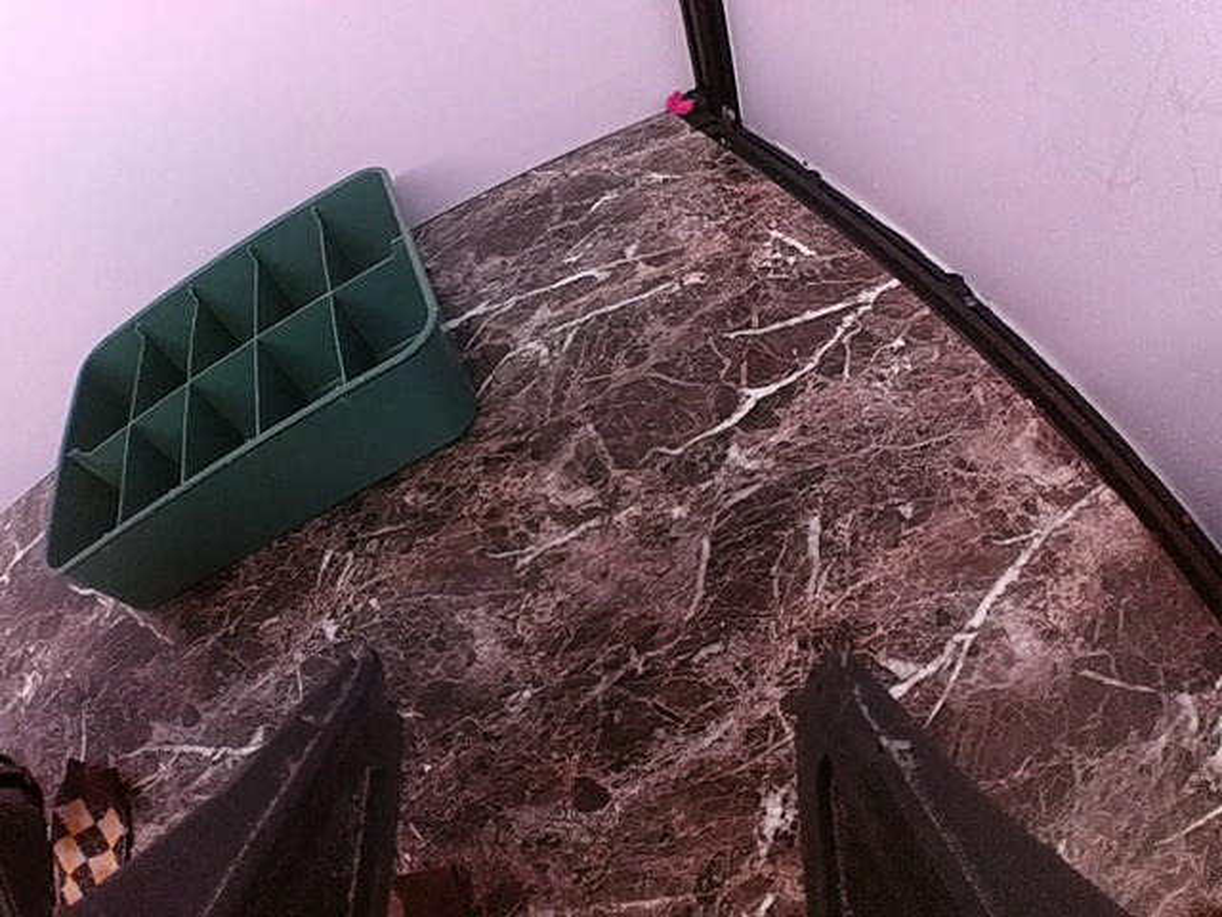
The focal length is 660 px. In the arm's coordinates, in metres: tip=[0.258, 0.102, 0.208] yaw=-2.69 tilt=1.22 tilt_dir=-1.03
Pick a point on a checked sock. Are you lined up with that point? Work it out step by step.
Checked sock: pixel (84, 843)
Where the gripper would land, going straight down: (715, 805)
Error right in the picture ~ -0.381 m
Error up in the picture ~ -0.065 m
Picture right, in the arm's axes = (cos(yaw), sin(yaw)) = (cos(-2.69), sin(-2.69)) = (-0.900, -0.436)
Picture up, in the arm's axes = (-sin(yaw), cos(yaw)) = (0.436, -0.900)
Move = error right * picture right + error up * picture up = -0.381 * (-0.900, -0.436) + (-0.065) * (0.436, -0.900) = (0.315, 0.225) m
New position = tip + move = (0.258, 0.102) + (0.315, 0.225) = (0.573, 0.327) m
Length of the move = sqrt(0.315**2 + 0.225**2) = 0.387 m
Lined up (within 0.02 m)? 0.387 >= 0.02, so no
